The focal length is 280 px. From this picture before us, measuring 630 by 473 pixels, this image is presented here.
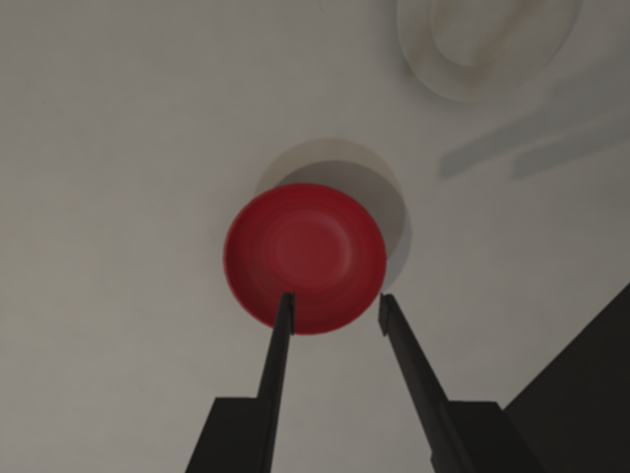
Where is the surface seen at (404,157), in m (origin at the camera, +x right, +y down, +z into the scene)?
(0.091, -0.080, 0.287)

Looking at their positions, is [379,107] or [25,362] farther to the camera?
[25,362]

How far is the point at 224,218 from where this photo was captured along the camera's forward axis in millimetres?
308

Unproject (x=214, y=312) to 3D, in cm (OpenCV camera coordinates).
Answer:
(-12.3, 9.2, 34.3)

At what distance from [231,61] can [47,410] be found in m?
0.520

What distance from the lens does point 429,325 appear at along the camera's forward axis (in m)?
0.344

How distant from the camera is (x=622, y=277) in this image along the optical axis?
32.2cm

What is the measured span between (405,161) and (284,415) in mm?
365

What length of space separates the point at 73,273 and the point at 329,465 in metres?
0.432

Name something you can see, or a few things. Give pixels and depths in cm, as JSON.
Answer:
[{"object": "bowl", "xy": [305, 256], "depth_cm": 31.6}]

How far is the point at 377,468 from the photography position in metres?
0.416

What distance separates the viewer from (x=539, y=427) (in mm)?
1283

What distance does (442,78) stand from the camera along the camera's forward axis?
0.833 ft

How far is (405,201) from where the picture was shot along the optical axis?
0.984 ft

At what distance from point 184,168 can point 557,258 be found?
418 mm

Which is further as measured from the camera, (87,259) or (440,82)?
(87,259)

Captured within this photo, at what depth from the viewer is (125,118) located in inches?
11.02

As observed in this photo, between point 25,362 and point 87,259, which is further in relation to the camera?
point 25,362
